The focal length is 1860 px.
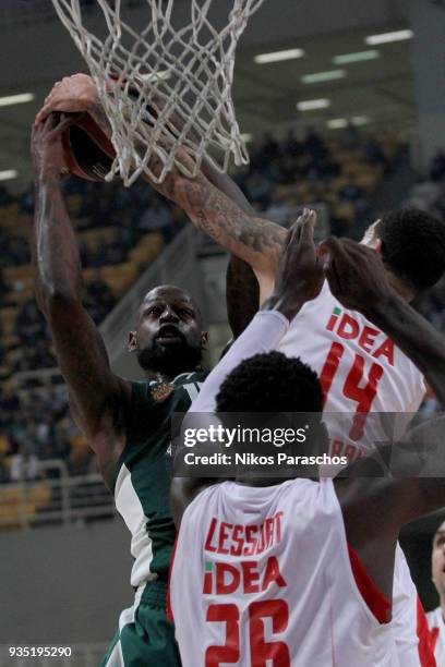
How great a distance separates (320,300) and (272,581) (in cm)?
141

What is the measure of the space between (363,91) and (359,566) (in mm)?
19404

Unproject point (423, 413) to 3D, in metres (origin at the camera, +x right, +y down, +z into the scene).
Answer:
(1.49, 0.59, 13.72)

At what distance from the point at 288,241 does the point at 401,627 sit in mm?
1136

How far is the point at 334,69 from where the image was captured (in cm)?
2141

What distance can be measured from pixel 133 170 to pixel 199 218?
27 centimetres

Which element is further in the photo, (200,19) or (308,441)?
(200,19)

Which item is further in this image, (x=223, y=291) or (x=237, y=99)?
(x=237, y=99)

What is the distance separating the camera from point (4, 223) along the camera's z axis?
20.8 m

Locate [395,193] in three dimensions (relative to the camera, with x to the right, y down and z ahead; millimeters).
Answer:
(1809, -1467, 19458)

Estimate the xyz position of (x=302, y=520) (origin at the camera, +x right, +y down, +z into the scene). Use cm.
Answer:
(13, 31, 310)

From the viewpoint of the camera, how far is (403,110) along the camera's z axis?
72.7 feet

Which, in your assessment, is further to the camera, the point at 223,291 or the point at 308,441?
the point at 223,291

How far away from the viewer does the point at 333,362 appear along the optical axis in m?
4.33

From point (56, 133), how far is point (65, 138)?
78 millimetres

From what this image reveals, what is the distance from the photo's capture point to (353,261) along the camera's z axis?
3.13 metres

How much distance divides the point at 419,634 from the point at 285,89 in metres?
18.2

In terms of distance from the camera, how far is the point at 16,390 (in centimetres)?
1770

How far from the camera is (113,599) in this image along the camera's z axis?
13723 millimetres

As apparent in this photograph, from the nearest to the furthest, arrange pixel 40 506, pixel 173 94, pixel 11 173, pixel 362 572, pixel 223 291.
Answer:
pixel 362 572 < pixel 173 94 < pixel 40 506 < pixel 223 291 < pixel 11 173

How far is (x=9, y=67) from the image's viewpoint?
18.6 m

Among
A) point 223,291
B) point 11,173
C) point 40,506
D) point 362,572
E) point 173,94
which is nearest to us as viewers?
point 362,572

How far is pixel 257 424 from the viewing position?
3.22 metres
